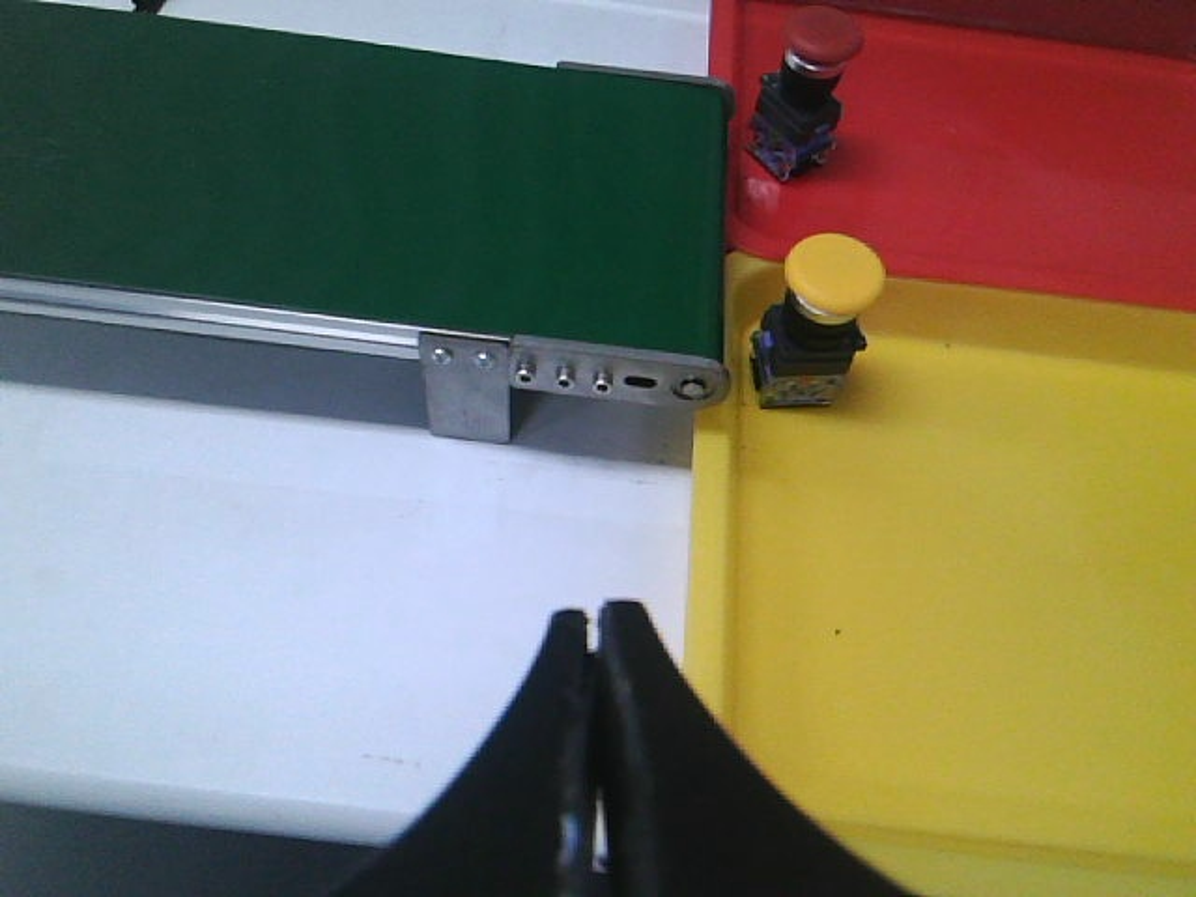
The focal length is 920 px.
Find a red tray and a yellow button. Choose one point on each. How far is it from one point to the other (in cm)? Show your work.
Red tray: at (1002, 159), depth ~ 50.0 cm
Yellow button: at (836, 271), depth ~ 34.7 cm
Difference in the image plane ~ 15.5 cm
Depth difference = 50.0 - 34.7 = 15.3 cm
Straight-line distance = sqrt(difference in the image plane**2 + depth difference**2) = sqrt(15.5**2 + 15.3**2) = 21.8 cm
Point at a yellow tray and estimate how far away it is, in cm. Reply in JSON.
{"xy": [940, 636], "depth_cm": 35.2}
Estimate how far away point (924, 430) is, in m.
0.403
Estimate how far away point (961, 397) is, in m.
0.414
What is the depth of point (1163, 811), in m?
0.321
